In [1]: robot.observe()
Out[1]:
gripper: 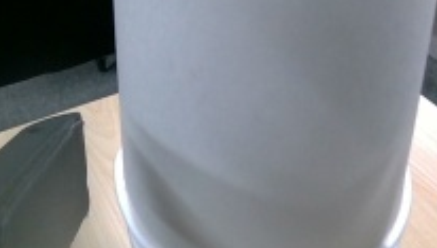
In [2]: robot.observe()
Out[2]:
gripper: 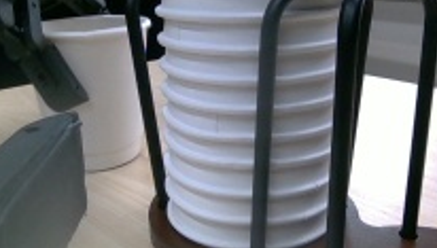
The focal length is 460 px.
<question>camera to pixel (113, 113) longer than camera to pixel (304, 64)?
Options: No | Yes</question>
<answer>Yes</answer>
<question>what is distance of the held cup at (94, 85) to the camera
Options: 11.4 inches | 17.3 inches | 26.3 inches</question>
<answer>11.4 inches</answer>
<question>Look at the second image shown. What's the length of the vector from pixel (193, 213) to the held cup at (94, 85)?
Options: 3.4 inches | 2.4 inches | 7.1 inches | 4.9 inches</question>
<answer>4.9 inches</answer>
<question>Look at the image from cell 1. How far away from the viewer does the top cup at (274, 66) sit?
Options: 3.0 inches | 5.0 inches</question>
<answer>3.0 inches</answer>
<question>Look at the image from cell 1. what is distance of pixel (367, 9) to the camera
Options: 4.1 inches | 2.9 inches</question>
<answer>2.9 inches</answer>
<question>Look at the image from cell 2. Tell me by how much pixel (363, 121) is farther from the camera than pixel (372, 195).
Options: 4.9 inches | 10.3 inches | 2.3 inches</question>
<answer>4.9 inches</answer>
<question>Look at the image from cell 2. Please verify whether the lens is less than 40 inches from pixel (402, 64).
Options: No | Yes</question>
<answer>No</answer>
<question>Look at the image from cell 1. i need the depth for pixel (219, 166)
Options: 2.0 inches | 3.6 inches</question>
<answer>3.6 inches</answer>
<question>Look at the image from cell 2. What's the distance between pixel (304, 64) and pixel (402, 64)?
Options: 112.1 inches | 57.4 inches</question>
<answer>57.4 inches</answer>
